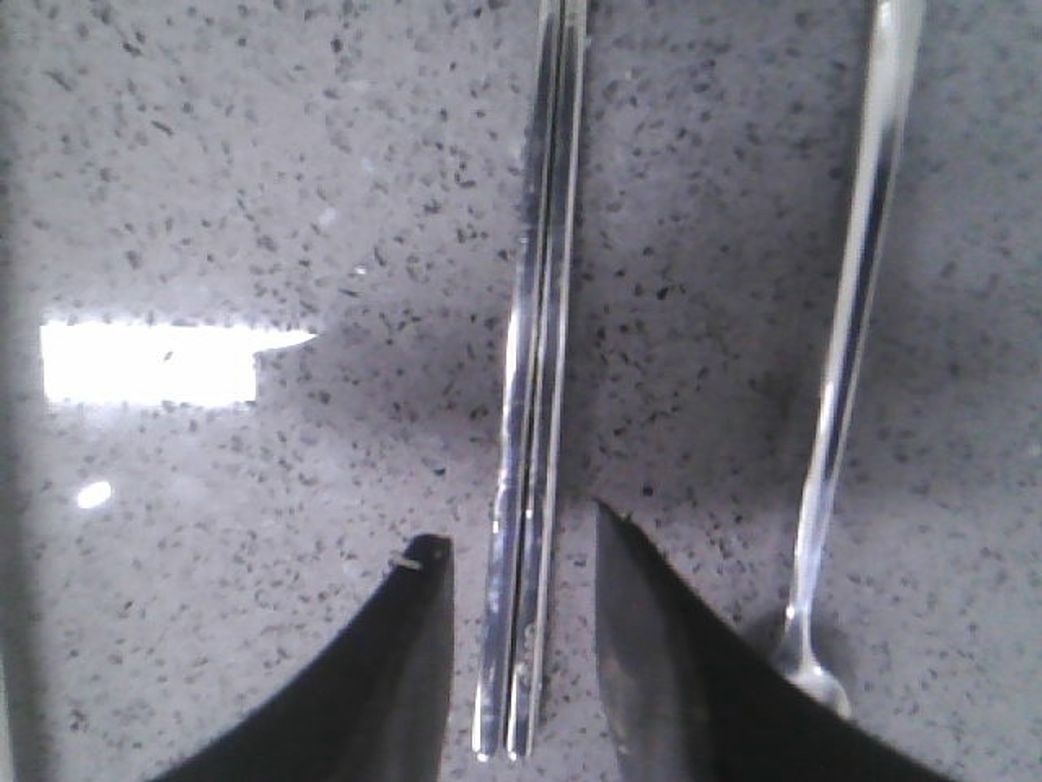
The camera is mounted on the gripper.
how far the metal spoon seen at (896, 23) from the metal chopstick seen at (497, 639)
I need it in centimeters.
14.4

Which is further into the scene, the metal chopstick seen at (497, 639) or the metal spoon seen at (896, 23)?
metal chopstick

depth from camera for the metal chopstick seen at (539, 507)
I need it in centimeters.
16.6

